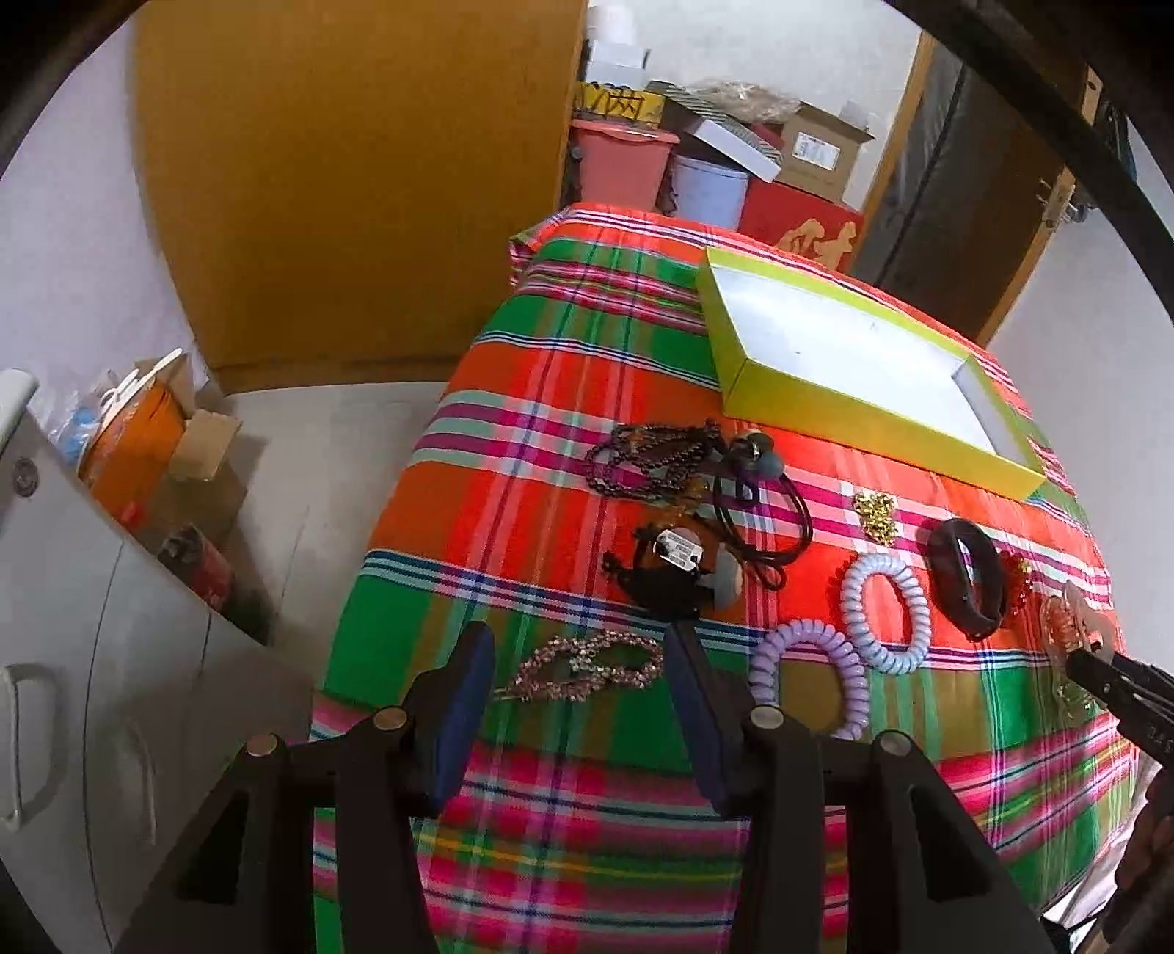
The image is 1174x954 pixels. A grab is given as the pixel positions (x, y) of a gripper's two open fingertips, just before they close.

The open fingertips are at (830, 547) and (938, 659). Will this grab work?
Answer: Yes

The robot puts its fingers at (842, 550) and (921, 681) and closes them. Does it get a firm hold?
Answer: Yes

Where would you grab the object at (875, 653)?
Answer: [[843, 539], [922, 691]]

